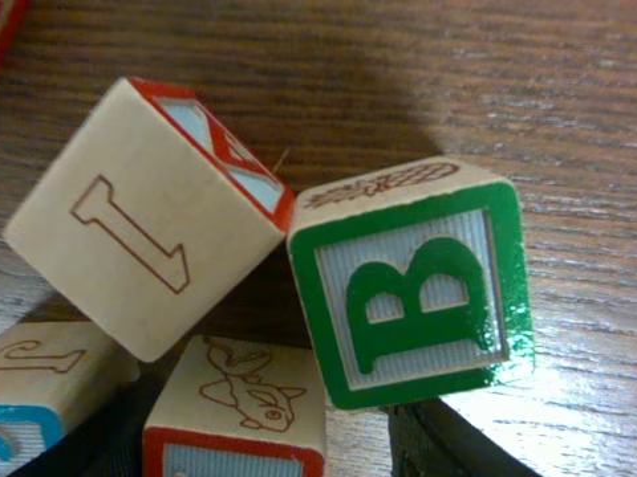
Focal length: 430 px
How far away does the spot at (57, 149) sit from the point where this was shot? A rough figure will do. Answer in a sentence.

I'd say 8 cm.

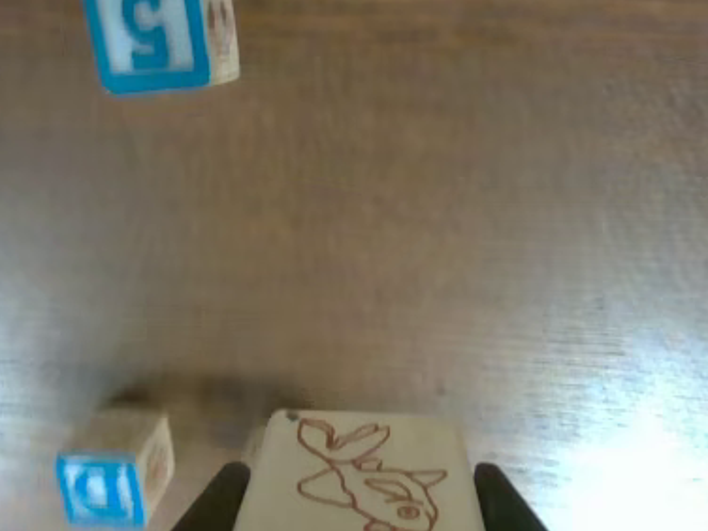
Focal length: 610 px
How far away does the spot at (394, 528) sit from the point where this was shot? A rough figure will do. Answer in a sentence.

I'd say 7 cm.

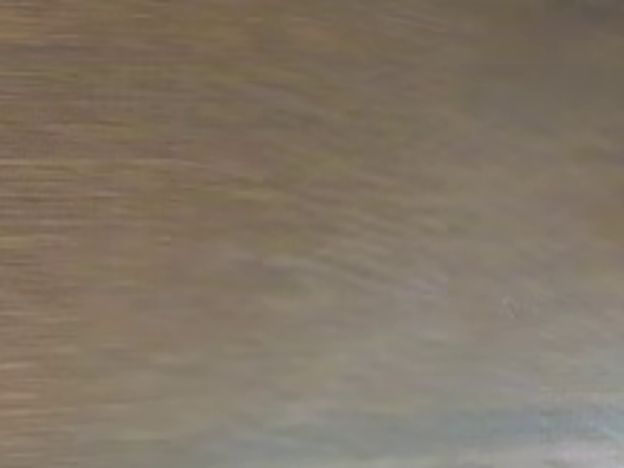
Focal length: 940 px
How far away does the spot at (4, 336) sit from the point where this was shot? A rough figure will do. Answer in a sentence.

I'd say 22 cm.

